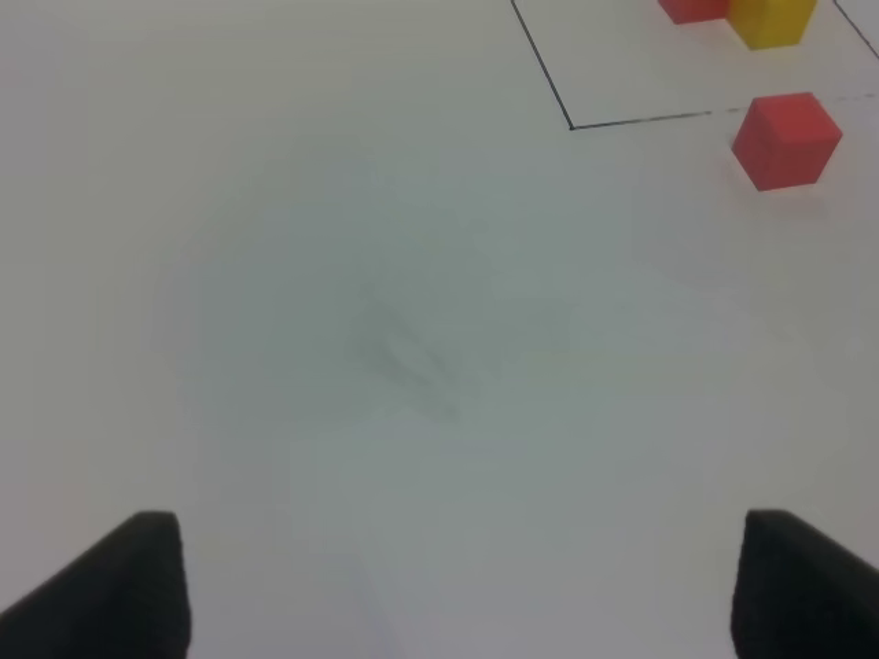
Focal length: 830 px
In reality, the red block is 5.9 centimetres wide.
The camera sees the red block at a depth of 43.6 centimetres.
